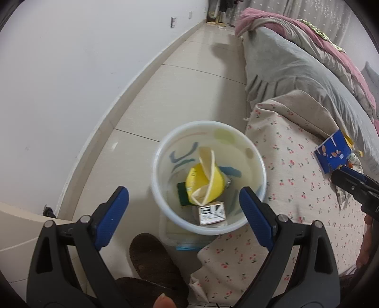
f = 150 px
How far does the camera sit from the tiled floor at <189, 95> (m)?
Approximately 0.725 meters.
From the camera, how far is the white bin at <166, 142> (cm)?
Around 22.4 centimeters.
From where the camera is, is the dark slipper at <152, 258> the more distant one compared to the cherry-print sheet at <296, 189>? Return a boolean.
True
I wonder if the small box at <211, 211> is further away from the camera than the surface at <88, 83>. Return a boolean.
False
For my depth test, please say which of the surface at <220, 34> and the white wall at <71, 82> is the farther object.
The surface at <220, 34> is further away.
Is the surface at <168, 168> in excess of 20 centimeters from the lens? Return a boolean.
True
